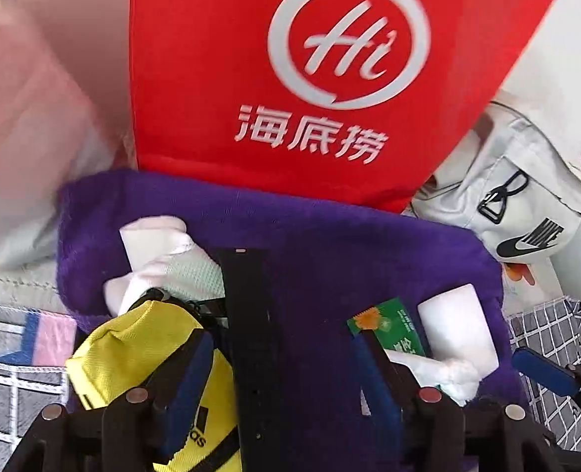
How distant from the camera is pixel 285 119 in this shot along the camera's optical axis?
174 mm

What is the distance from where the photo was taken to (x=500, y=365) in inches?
8.20

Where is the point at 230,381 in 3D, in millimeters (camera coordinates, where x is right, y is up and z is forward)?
(-29, -70, 133)

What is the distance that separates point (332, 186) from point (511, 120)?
0.588ft

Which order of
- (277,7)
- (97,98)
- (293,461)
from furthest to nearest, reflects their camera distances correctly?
(97,98)
(293,461)
(277,7)

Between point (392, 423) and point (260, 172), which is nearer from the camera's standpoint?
point (392, 423)

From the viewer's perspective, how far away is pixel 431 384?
183 millimetres

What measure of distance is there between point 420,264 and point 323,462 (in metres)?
0.188

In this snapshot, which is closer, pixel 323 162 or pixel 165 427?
pixel 165 427

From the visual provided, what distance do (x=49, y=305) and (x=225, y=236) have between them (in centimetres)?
13.8

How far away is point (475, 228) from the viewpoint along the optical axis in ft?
0.902

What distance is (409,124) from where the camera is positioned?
0.182 m

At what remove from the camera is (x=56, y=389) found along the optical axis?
0.425 feet

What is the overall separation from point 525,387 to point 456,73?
1.054ft

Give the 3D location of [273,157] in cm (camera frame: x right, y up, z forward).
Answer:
(-1.1, 5.2, 19.8)

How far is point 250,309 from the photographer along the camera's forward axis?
0.147m

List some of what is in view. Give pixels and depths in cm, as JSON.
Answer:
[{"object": "purple towel", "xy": [337, 250], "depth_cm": 24.4}, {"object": "yellow pouch", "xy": [131, 347], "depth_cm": 10.7}, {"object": "black strap", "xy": [251, 360], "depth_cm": 13.7}]

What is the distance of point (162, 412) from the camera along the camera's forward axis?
64 mm
